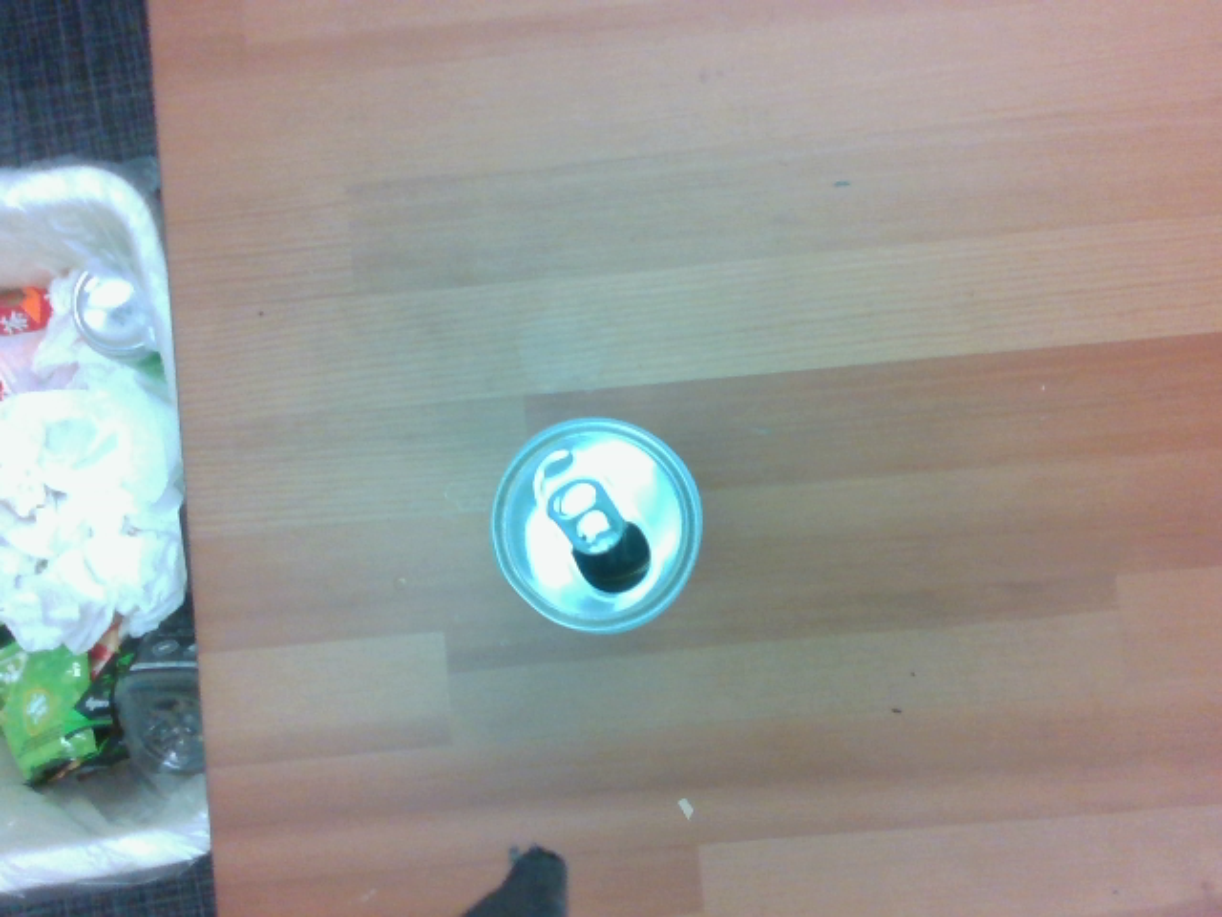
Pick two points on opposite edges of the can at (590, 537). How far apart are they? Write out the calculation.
Actual size ~ 5.5 cm
Edges: (550, 618), (644, 430)
Size in the image = sqrt((644 - 550)**2 + (618 - 430)**2) = 210 px
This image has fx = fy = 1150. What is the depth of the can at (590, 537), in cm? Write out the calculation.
Depth = focal length * actual size / size in the image = 1150 * 5.5 / 210 = 30.1 cm
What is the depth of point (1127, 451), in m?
0.433
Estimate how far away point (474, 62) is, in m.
0.439
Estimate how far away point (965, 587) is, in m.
0.431
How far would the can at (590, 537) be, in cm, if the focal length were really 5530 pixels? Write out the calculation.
Depth = focal length * actual size / size in the image = 5530 * 5.5 / 210 = 144.8 cm
